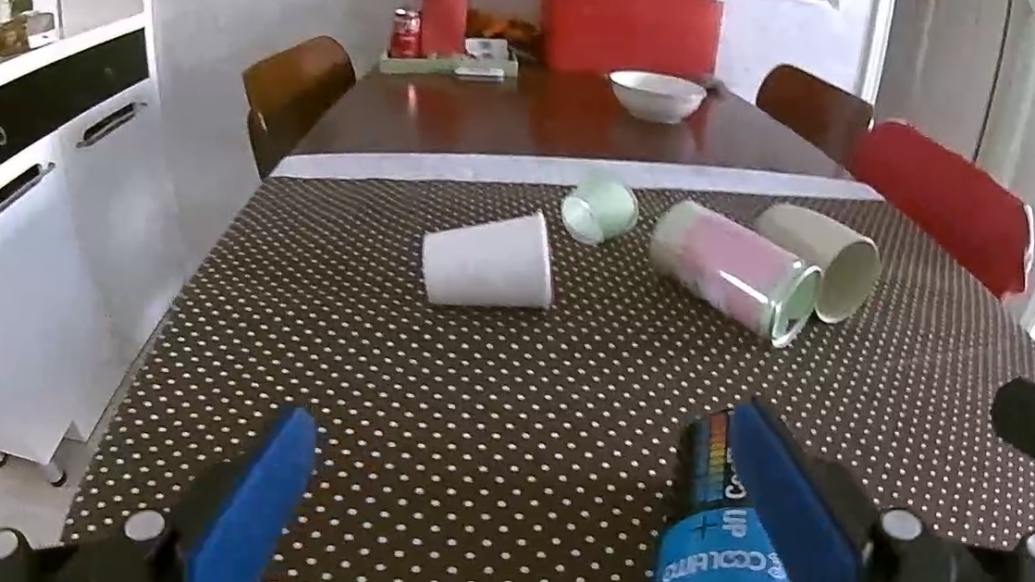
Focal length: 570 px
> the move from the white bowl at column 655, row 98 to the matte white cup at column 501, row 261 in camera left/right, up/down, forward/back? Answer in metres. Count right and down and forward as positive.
[-0.236, 0.258, -0.493]
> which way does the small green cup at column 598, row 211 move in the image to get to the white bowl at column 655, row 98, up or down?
up
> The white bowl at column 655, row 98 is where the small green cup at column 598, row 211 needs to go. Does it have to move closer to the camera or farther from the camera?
farther
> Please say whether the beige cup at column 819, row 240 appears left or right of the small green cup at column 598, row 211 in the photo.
right
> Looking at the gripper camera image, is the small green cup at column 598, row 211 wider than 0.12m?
No
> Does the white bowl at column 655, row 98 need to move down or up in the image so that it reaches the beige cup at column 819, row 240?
down
